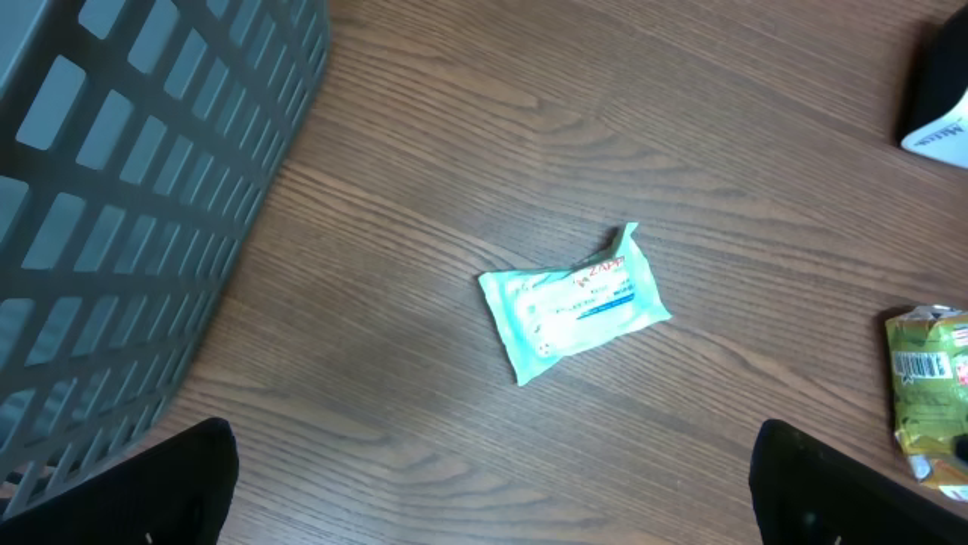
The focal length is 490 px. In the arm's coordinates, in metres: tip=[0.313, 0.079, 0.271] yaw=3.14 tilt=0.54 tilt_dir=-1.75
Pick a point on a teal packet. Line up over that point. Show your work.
Teal packet: at (563, 309)
Going straight down, the gripper lands at: (446, 346)
Gap right in the picture ≈ 0.081 m
Gap up in the picture ≈ 0.028 m
Picture right, in the arm's axes = (cos(yaw), sin(yaw)) = (cos(3.14), sin(3.14)) = (-1.000, 0.002)
Picture up, in the arm's axes = (-sin(yaw), cos(yaw)) = (-0.002, -1.000)
Move = gap right × picture right + gap up × picture up = 0.081 × (-1.000, 0.002) + 0.028 × (-0.002, -1.000) = (-0.081, -0.028) m
New position = tip + move = (0.313, 0.079) + (-0.081, -0.028) = (0.232, 0.051) m
Distance to move = √((-0.081)² + (-0.028)²) = 0.086 m
Already lined up (within 0.02 m)? 0.086 ≥ 0.02, so no
